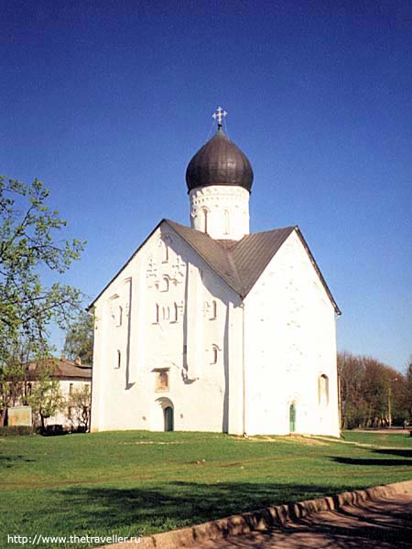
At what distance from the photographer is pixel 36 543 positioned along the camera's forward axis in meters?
6.42

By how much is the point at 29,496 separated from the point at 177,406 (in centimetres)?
2399

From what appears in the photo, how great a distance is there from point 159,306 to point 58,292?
20.2 meters

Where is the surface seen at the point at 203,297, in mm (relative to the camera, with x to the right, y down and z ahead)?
(-124, 1262, 34062)

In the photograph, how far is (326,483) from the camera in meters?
11.4

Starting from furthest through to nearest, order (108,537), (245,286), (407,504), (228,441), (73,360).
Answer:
(73,360) > (245,286) > (228,441) > (407,504) > (108,537)

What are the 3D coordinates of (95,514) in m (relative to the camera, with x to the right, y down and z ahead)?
(-1.38, 3.01, 7.89)

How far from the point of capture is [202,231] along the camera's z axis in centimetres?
3959

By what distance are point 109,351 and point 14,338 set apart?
22545 millimetres

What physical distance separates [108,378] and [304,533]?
3013 centimetres

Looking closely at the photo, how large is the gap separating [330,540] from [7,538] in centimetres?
350

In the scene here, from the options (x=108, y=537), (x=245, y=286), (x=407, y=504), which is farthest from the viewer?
(x=245, y=286)

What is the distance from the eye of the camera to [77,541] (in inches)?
253

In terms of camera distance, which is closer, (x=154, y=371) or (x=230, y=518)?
(x=230, y=518)

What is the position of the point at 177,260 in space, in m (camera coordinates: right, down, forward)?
(-1.63, -0.80, 35.69)

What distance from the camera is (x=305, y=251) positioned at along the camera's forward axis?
126 ft

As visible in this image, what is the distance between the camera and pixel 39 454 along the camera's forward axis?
1956cm

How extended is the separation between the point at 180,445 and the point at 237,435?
23.4ft

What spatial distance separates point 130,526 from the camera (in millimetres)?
7066

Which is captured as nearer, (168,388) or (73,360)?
(168,388)

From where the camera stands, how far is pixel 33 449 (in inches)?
842

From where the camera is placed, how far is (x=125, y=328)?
1444 inches

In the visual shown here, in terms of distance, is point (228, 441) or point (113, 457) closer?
point (113, 457)
